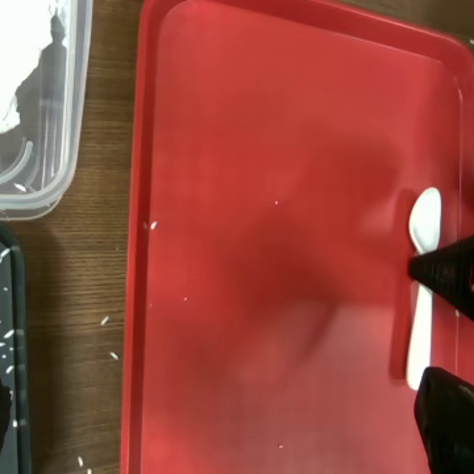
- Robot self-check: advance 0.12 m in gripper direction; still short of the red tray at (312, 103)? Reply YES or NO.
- YES
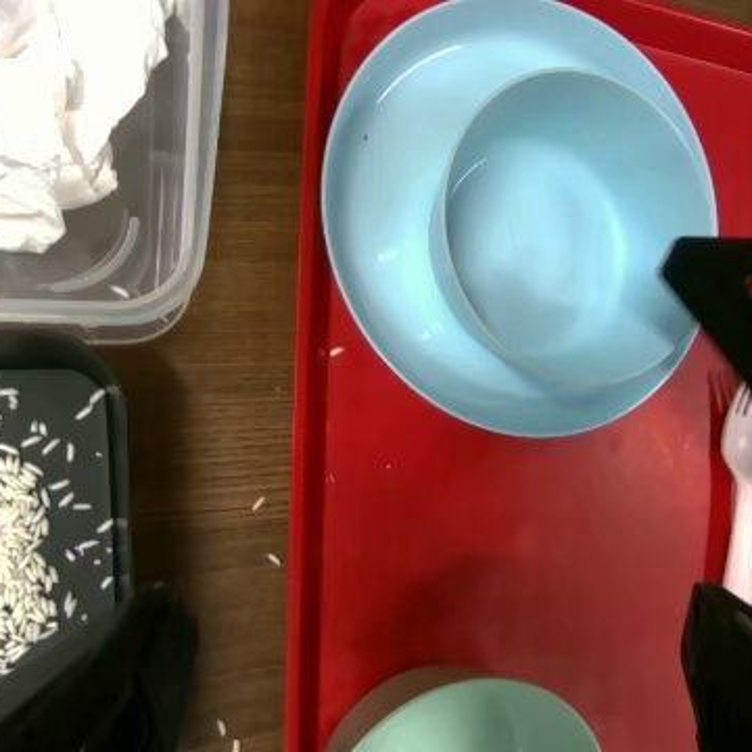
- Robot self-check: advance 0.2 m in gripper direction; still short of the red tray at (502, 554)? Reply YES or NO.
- NO
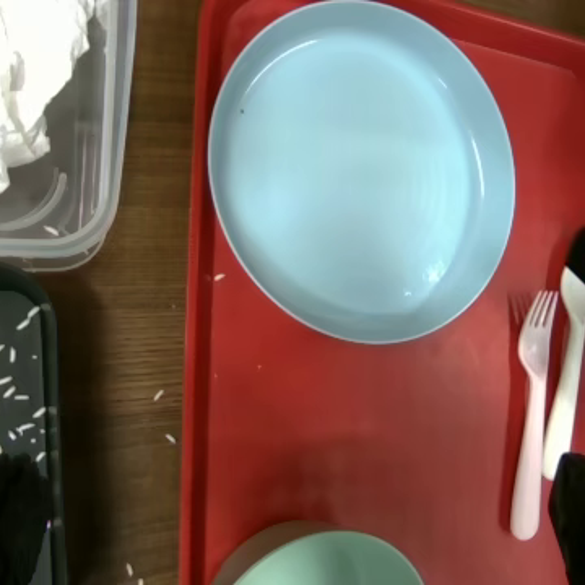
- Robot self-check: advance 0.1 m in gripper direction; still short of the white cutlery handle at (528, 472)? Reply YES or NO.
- YES
